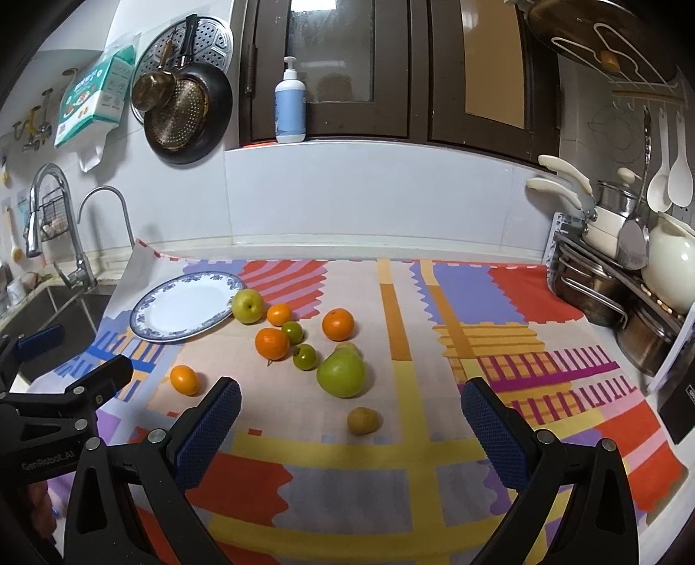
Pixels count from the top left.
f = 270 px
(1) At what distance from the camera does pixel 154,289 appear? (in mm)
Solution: Depth: 418 mm.
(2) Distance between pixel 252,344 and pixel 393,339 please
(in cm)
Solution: I'd say 18.5 cm.
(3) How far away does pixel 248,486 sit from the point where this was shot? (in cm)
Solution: Around 17.0 cm.
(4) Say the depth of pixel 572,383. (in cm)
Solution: I'd estimate 25.4 cm.
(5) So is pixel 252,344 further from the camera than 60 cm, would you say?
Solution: no
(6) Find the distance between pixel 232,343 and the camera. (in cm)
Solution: I'd estimate 32.6 cm.
